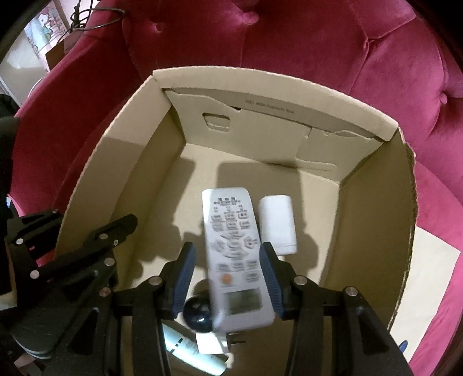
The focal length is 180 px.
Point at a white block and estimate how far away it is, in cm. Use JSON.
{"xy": [277, 223], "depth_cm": 14.1}
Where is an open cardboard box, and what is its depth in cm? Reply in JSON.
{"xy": [275, 87], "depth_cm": 10.7}
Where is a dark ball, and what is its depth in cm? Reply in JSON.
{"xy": [198, 315], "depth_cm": 12.9}
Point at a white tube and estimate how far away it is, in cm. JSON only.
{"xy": [190, 347], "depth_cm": 13.3}
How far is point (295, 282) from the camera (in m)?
0.071
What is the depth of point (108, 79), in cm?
25.8
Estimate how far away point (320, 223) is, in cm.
17.6
